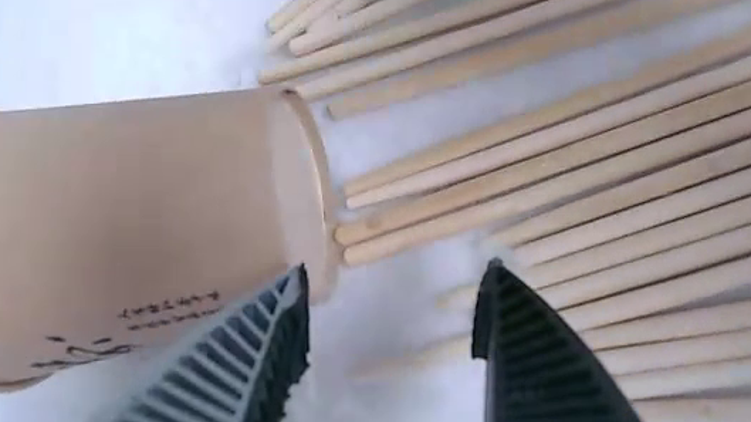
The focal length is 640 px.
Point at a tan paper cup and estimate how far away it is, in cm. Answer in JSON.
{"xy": [64, 236], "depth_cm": 13.7}
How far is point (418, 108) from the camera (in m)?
0.175
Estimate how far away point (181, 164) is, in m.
0.135
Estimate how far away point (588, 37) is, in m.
0.160
